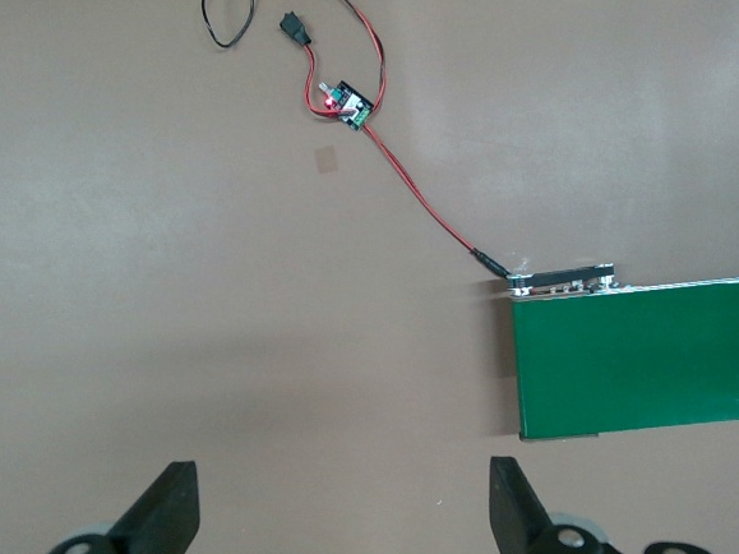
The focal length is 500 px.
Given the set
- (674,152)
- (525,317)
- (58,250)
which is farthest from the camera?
(58,250)

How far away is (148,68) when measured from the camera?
57.9 centimetres

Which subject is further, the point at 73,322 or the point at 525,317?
the point at 73,322

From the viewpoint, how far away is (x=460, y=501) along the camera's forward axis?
23.66 inches

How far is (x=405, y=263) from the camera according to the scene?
583 mm

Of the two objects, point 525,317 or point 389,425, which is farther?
point 389,425

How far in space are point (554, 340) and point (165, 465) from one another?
49.3 cm

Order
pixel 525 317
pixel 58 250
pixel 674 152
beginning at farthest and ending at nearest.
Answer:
pixel 58 250 → pixel 674 152 → pixel 525 317

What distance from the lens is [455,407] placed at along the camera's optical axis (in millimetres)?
593

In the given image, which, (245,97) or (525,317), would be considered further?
(245,97)

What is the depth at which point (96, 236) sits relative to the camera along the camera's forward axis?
0.600 metres

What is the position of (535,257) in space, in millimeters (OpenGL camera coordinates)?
(194, 23, -573)

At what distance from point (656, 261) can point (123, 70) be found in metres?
0.659

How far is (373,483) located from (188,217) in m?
0.393

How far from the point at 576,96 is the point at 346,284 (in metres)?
0.339

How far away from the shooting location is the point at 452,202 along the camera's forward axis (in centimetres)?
57.4

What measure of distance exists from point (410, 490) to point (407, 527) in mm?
49

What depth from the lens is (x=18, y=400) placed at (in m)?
0.622

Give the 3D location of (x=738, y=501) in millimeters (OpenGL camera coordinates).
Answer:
(445, -271, -581)

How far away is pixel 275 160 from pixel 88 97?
0.232 metres

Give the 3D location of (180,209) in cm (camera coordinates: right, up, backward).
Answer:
(-22.5, 8.0, -59.2)

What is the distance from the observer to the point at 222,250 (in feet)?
1.948

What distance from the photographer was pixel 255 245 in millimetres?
591
